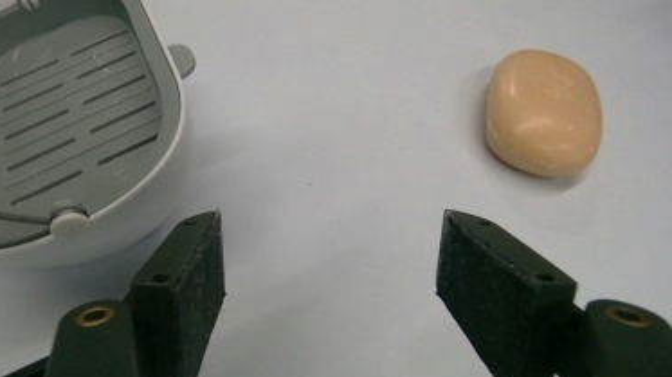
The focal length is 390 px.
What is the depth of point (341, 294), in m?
0.154
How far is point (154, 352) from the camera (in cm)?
7.0
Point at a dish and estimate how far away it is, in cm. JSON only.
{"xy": [44, 127], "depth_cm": 14.6}
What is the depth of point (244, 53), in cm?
23.3
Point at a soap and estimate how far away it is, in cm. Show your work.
Position in the image: (543, 110)
Endpoints: (485, 113), (602, 113)
Size in the image = 602 - 485 = 117 px
Physical size ~ 5.9 cm
Distance from the camera = focal length * physical size / size in the image = 390 * 5.9 / 117 = 19.7 cm
